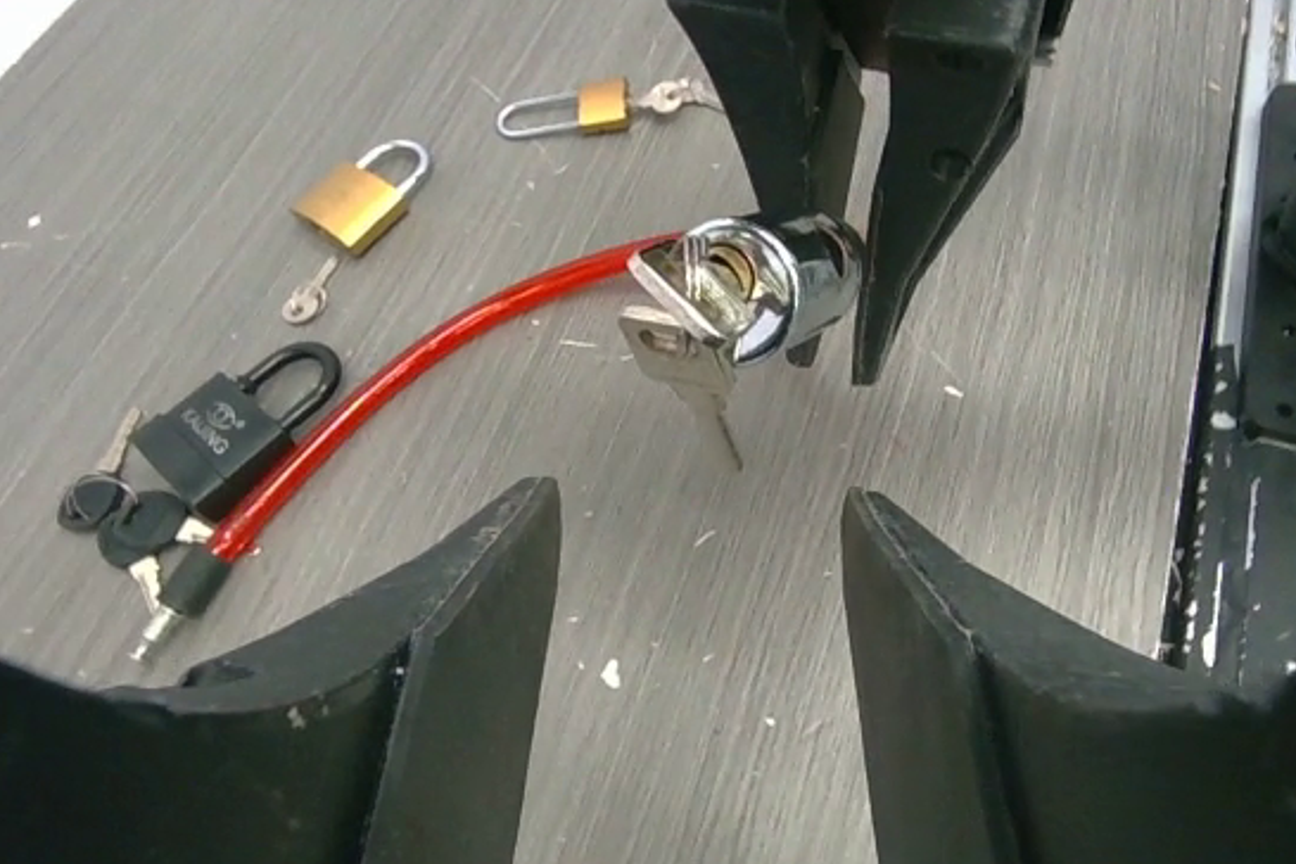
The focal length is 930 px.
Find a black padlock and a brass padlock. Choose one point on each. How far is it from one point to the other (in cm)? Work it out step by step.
Black padlock: pixel (217, 445), depth ≈ 39.7 cm
Brass padlock: pixel (354, 207), depth ≈ 46.8 cm
Gap in the image plane ≈ 12.1 cm
Depth gap = 46.8 − 39.7 = 7.1 cm
Distance = √(gap in the image plane² + depth gap²) = √(12.1² + 7.1²) = 14.0 cm
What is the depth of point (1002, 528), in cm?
37.0
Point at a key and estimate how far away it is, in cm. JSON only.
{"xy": [680, 361], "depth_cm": 15.3}
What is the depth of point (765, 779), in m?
0.33
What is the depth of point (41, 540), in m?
0.41
